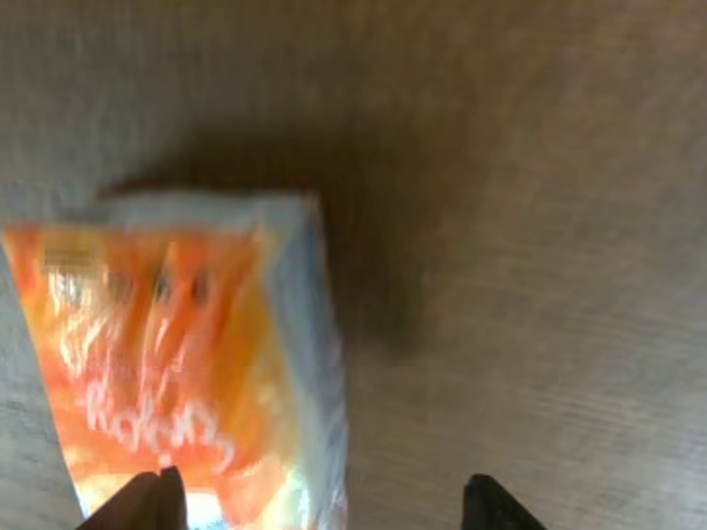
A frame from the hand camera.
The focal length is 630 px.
Find the distance between the point at (71, 162) and the camera. I need it in metres. A rough figure will do.
0.12m
The point at (579, 425) is how far from the camera? I need it in metres. A rough figure will do.
0.12m
Please tell me the depth of the point at (143, 312) as seen from the camera. I need it in metres. A rough figure will do.
0.10m
The point at (663, 78) — depth? I need it in metres. A rough figure will do.
0.09m
